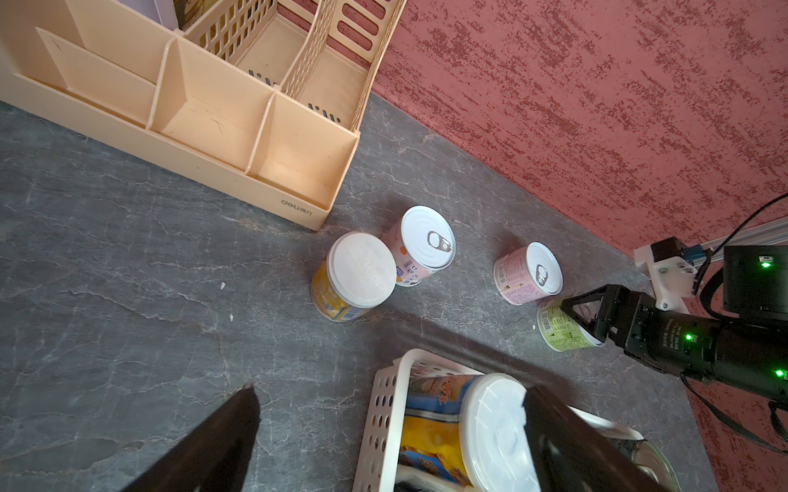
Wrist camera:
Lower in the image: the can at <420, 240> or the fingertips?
the fingertips

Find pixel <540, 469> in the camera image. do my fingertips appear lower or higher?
higher

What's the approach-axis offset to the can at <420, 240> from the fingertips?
0.218 m

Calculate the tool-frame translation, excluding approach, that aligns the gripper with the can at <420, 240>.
0.033 m right, then 0.049 m down

